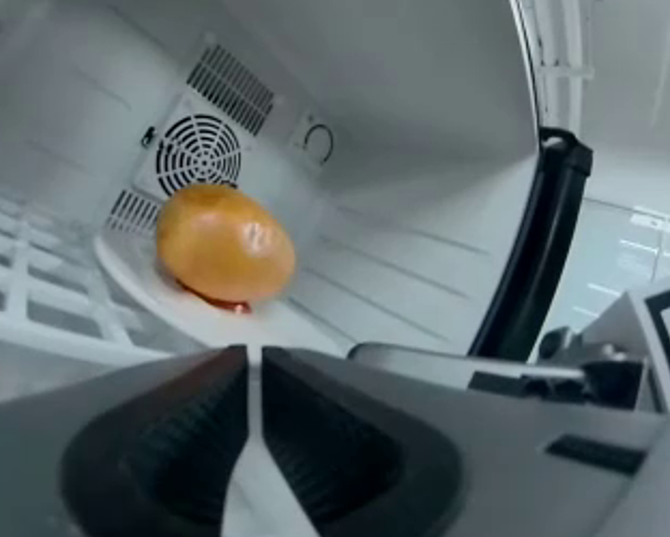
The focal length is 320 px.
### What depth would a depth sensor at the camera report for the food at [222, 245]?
~15.8 cm.

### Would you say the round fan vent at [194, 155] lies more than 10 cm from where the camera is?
Yes.

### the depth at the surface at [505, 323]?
~28.7 cm.

